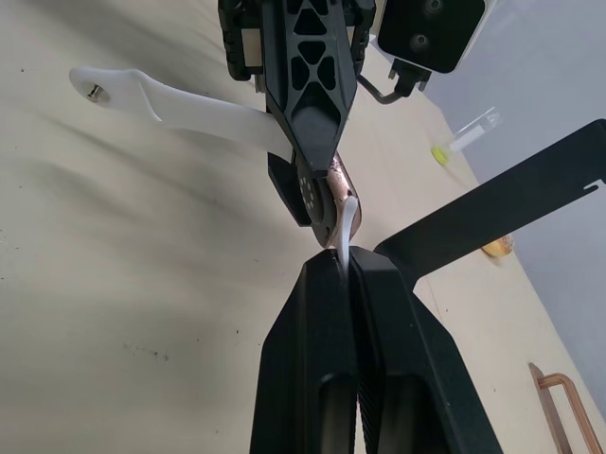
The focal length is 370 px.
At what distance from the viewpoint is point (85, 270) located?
14.5cm

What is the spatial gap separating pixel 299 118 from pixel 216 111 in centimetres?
3.0

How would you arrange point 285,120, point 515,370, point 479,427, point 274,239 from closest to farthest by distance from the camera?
point 479,427, point 285,120, point 274,239, point 515,370

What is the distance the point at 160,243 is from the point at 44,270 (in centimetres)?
4.9

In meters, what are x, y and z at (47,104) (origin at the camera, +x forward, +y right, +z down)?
(0.172, -0.118, -0.055)

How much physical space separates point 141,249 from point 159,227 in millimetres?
16

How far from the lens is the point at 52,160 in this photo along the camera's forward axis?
0.159 metres

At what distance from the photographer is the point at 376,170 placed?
16.13 inches

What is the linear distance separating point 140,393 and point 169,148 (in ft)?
0.425

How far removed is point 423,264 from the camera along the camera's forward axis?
290mm

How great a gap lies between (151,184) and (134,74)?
7.7cm

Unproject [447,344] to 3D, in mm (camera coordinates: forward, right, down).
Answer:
(66, 26, 22)

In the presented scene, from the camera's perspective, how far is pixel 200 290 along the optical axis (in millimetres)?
175

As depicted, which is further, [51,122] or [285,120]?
[51,122]

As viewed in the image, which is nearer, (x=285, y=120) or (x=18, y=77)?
(x=285, y=120)

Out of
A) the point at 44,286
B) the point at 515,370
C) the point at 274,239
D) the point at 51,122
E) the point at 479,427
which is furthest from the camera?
the point at 515,370

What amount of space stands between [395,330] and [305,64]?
0.081 m

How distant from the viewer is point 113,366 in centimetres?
13.4

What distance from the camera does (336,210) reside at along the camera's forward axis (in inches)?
4.02

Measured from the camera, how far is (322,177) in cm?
10.5

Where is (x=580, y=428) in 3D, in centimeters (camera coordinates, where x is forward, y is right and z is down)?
(36.9, 28.1, 20.8)

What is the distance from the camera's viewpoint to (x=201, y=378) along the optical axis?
0.154 meters

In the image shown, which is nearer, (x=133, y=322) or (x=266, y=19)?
(x=266, y=19)
